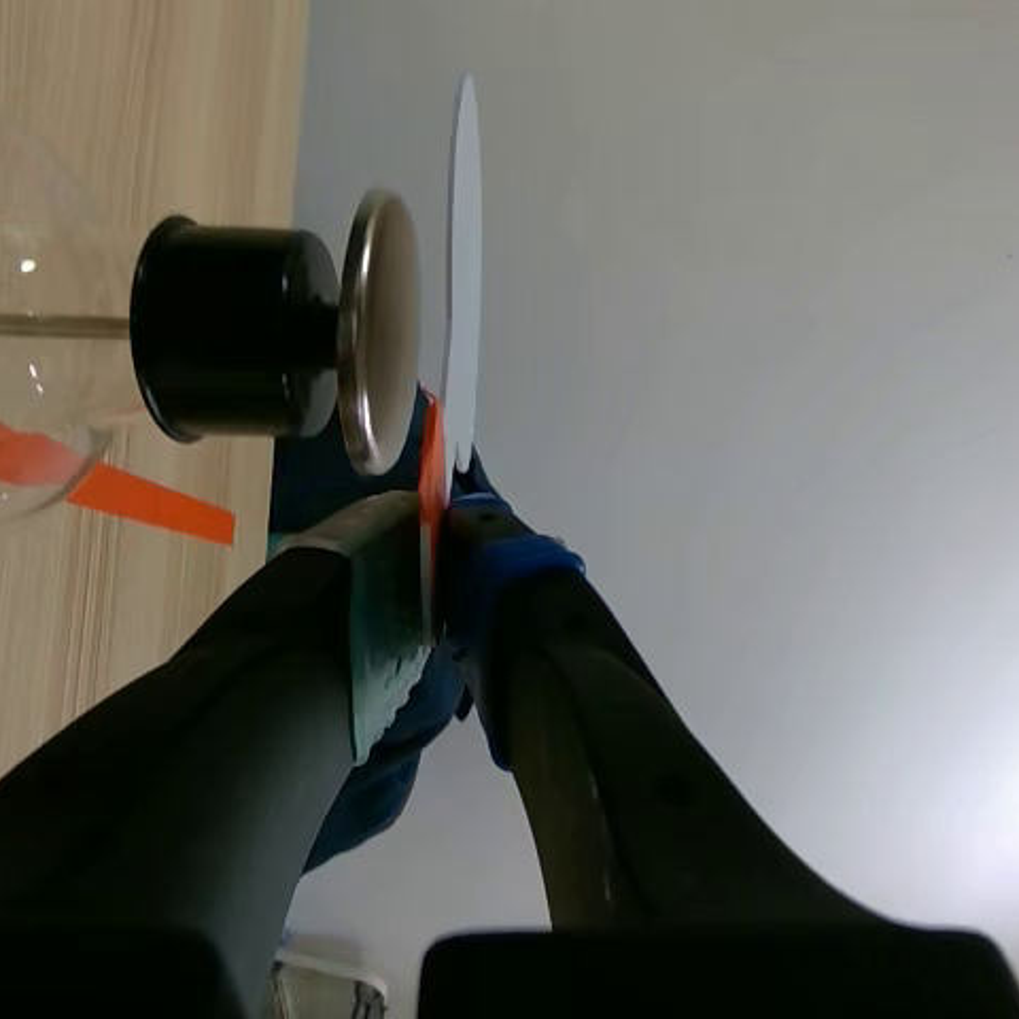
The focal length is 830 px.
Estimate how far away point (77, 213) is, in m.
0.313
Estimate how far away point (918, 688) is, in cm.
130.9
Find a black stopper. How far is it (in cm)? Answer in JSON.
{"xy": [238, 327], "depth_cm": 12.7}
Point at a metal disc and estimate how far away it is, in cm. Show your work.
Position in the image: (378, 327)
Edge pixels: (378, 190), (378, 474)
Span in pixels = 474 − 190 = 284 px
Physical span ≈ 4.7 cm
Depth = focal length × physical span / span in pixels = 830 × 4.7 / 284 = 13.7 cm
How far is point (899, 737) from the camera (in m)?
1.376
